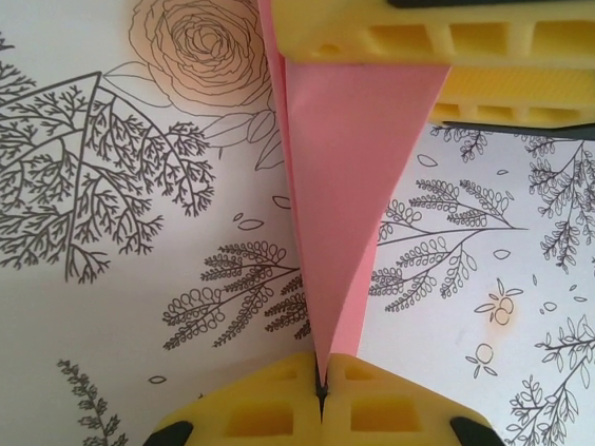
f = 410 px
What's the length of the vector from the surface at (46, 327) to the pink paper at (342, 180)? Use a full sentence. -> Taking depth into account, the surface at (46, 327) and the pink paper at (342, 180) are 6.6 cm apart.
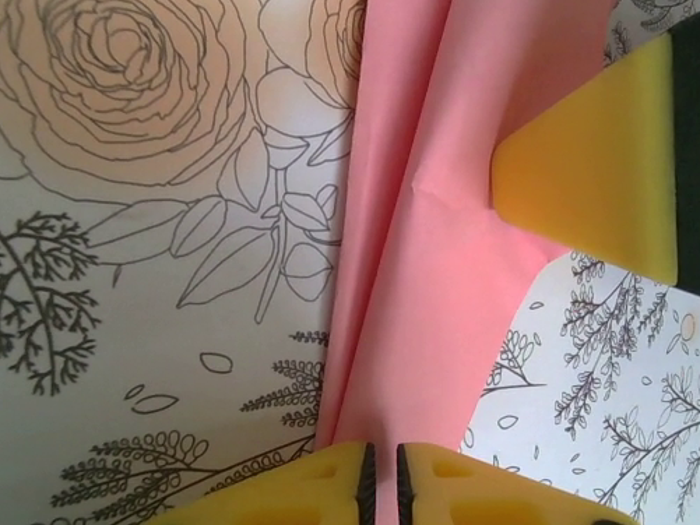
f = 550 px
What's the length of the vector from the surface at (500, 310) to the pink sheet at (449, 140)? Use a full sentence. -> Taking depth into account, the surface at (500, 310) and the pink sheet at (449, 140) are 4.0 cm apart.
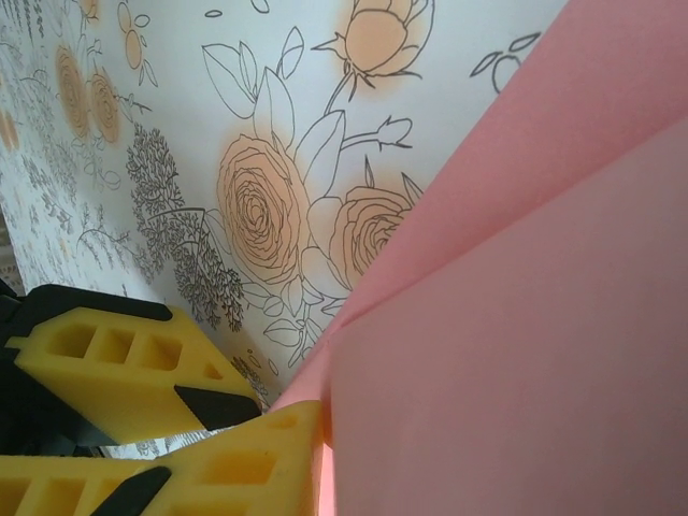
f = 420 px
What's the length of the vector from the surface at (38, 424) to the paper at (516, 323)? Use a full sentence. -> Taking depth into account, the surface at (38, 424) and the paper at (516, 323) are 15.2 cm apart.
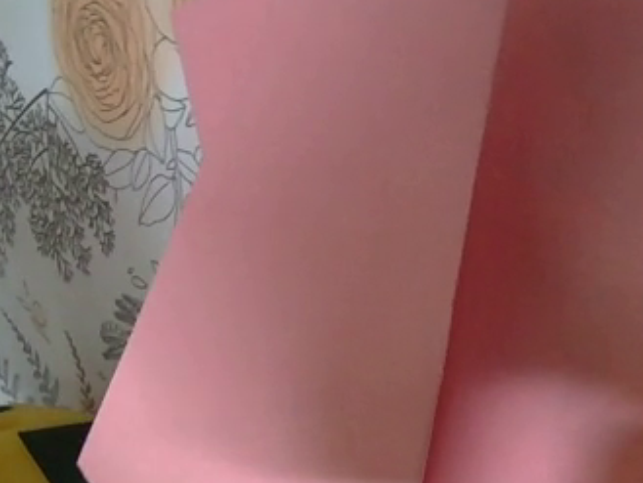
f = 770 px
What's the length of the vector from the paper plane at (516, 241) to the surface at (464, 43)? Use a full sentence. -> Taking depth into account, the paper plane at (516, 241) and the surface at (464, 43) are 2.5 cm apart.
